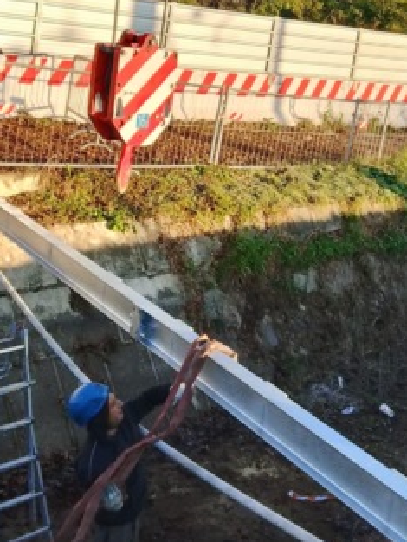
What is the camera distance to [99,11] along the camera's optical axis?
11093mm

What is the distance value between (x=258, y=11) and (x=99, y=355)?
43.4 ft

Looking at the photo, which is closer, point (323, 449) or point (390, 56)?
point (323, 449)

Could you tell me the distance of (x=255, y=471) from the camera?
6355 mm

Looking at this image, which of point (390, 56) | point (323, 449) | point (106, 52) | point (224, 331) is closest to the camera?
point (323, 449)

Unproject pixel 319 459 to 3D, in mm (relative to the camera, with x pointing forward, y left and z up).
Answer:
(3099, -450, -719)

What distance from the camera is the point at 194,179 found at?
8.00 meters

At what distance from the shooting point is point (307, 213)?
27.6 ft

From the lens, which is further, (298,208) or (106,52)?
(298,208)

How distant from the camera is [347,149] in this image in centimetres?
961

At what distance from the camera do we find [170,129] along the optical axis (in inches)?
399

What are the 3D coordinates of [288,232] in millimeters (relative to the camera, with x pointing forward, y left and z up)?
(8188, -906, 415)

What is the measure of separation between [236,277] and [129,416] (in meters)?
3.65

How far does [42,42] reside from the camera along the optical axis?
35.2ft

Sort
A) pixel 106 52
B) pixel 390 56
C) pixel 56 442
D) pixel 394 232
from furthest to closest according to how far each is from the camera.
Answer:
1. pixel 390 56
2. pixel 394 232
3. pixel 56 442
4. pixel 106 52

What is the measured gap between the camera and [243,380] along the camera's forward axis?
3319 mm

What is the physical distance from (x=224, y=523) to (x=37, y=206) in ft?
10.0

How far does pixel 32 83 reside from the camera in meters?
9.29

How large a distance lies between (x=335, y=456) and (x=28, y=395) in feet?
10.0

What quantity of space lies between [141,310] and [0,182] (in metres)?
3.20

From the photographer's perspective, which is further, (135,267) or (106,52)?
(135,267)

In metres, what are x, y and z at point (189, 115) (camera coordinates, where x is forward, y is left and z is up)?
(11.20, 0.21, 2.32)

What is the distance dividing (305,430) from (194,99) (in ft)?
28.7
